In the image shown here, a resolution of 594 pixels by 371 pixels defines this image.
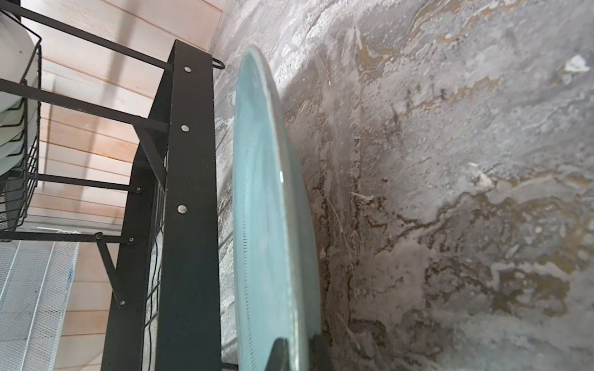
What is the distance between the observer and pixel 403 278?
14.2 cm

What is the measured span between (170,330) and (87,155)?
25.75 inches

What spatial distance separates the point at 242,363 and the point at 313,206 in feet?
0.353

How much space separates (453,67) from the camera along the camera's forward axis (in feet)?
0.457

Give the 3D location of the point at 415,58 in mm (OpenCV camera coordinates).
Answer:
(62, -63, 158)

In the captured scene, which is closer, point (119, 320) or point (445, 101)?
point (445, 101)

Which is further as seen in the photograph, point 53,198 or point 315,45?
point 53,198

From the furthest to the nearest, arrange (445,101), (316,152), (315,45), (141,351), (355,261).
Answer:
1. (141,351)
2. (315,45)
3. (316,152)
4. (355,261)
5. (445,101)

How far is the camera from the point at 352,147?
18.7 cm

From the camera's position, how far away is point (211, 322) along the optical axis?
24.5 centimetres

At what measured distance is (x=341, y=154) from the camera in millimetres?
195

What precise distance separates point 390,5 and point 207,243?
8.88 inches

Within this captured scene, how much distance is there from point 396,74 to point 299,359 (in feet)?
0.474

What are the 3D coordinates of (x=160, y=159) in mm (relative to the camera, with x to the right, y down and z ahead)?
(-136, -24, 302)

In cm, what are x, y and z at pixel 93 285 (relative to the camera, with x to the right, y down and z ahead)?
(-55.7, 25.5, 83.4)

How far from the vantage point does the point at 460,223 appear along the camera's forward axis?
0.411 ft

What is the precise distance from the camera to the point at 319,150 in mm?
213

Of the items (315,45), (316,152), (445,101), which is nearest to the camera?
(445,101)

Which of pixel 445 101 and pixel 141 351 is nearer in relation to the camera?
pixel 445 101

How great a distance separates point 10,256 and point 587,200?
0.933 meters

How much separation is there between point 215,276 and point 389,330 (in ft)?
0.549

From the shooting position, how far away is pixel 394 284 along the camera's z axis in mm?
146

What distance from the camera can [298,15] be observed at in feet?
0.907
